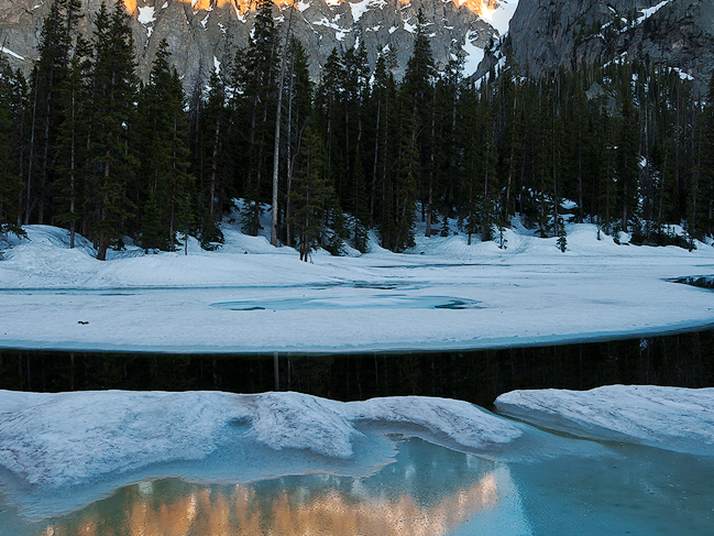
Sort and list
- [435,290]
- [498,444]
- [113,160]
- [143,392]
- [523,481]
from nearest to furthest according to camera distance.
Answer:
1. [523,481]
2. [498,444]
3. [143,392]
4. [435,290]
5. [113,160]

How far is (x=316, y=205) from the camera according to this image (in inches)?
1695

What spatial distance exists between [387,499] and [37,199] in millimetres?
46596

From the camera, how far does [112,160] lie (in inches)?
1381

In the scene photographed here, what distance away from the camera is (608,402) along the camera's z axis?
374 inches

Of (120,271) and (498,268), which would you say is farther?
(498,268)

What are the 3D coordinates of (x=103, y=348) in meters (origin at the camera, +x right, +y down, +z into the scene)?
(-5.23, 1.65, 15.03)

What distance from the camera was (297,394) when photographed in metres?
9.57

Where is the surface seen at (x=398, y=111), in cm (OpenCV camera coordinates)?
(350, -1259, 5525)

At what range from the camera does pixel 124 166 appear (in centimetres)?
3584

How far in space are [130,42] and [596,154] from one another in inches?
1891

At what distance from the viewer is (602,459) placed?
7407 millimetres

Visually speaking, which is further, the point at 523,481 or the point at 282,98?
the point at 282,98

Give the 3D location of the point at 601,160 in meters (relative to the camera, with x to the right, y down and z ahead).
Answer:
(24.60, -10.87, 67.88)

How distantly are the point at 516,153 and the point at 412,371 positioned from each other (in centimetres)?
5717

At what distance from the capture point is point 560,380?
12.0 meters

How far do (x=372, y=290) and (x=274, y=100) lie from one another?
28071mm

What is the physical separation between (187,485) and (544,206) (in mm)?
59641

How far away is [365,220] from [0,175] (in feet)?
91.1

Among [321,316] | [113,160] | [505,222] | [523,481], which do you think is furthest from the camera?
[505,222]

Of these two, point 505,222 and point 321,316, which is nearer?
point 321,316

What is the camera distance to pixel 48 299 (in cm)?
2349

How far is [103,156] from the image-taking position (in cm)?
3503
